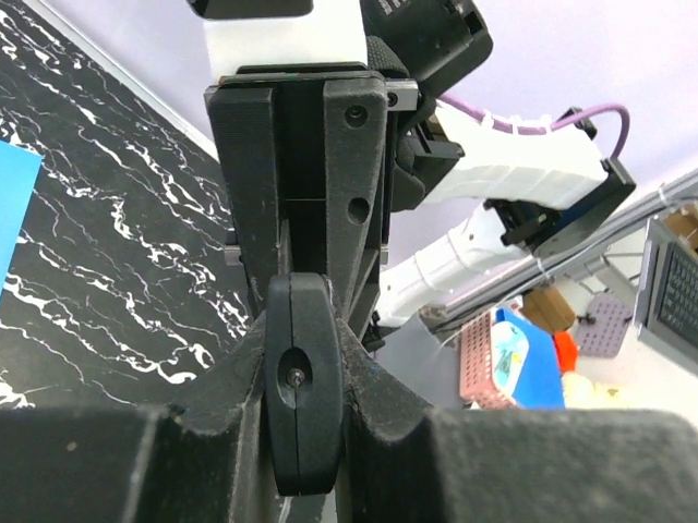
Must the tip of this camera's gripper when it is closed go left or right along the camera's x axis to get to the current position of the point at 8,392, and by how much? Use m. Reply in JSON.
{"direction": "left", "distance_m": 0.296}

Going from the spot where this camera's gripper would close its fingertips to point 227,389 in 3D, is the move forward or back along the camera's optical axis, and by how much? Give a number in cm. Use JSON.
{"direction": "back", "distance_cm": 6.2}

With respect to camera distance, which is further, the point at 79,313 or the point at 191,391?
the point at 79,313

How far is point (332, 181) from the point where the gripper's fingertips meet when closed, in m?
0.05

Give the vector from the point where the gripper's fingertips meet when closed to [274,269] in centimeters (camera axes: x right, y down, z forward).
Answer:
(-1.4, -1.6, 2.7)

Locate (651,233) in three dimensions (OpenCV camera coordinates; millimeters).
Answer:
(463, -42, 755)

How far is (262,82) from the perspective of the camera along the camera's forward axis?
0.550ft

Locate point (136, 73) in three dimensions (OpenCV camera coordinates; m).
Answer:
(-0.371, -0.329, 0.795)

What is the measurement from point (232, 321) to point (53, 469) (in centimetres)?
61.3

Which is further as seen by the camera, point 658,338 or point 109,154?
point 658,338

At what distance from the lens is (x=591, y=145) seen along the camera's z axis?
43.9cm

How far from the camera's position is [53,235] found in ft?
1.67

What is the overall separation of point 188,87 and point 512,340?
0.79 m

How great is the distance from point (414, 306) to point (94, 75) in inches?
23.07

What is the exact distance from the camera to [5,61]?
1.926 ft

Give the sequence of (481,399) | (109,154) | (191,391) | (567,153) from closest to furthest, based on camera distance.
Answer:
(191,391), (567,153), (109,154), (481,399)

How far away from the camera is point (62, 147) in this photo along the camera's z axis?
581 mm

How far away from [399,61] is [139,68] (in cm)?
71.9

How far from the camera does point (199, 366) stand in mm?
554

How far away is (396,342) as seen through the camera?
2.831ft

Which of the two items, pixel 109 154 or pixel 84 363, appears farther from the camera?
pixel 109 154

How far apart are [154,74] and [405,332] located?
25.44 inches

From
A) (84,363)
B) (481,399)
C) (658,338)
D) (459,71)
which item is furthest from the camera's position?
(481,399)

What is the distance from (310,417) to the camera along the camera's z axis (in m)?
0.09

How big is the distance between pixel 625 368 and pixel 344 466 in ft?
9.49

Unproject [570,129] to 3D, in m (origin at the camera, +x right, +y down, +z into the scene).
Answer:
(0.197, -0.118, 0.436)

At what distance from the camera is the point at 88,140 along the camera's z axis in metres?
0.62
